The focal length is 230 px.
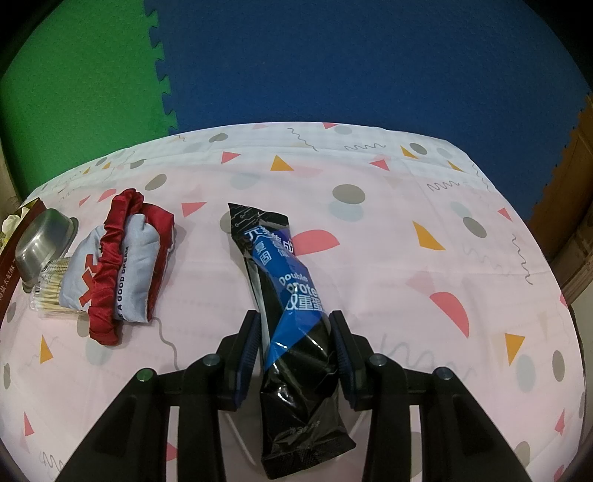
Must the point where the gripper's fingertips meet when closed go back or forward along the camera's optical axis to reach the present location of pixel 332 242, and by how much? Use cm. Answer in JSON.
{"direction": "forward", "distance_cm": 3.5}

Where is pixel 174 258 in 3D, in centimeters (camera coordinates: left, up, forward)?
(9.0, -0.2, 15.6)

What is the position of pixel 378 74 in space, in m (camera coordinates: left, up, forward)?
(-0.140, 0.295, 0.264)

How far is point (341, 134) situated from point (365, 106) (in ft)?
0.286

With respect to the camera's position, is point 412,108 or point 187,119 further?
point 187,119

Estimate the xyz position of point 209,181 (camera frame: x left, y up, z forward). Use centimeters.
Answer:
(9.0, 8.0, 22.5)

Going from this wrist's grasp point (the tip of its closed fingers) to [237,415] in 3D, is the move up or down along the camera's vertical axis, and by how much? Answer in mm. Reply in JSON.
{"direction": "down", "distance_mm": 43}

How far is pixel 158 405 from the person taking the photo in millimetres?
55

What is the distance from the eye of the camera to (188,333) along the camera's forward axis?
12.0 cm

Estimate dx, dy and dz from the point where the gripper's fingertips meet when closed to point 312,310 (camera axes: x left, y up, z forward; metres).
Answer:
(-0.008, 0.012, -0.029)

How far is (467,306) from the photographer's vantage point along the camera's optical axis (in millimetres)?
125

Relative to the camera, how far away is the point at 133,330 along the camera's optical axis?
117mm

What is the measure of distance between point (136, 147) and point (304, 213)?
38.0cm

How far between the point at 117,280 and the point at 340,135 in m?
0.325

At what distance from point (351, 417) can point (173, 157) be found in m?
0.353

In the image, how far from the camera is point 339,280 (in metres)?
0.143

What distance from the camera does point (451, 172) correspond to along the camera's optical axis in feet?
0.838

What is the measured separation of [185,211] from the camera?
7.57 inches

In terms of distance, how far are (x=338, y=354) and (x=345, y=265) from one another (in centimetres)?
7.4

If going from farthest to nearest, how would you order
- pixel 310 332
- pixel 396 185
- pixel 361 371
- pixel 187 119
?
pixel 187 119, pixel 396 185, pixel 310 332, pixel 361 371

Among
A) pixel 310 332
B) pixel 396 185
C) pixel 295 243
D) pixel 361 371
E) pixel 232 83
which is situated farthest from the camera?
pixel 232 83

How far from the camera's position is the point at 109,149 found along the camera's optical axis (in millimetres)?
343

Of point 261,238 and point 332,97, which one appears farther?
point 332,97

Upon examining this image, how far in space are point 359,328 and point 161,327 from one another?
0.395 ft

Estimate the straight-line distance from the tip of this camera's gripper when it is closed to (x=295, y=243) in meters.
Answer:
0.056

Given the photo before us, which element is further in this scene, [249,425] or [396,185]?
[396,185]

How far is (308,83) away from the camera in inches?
11.41
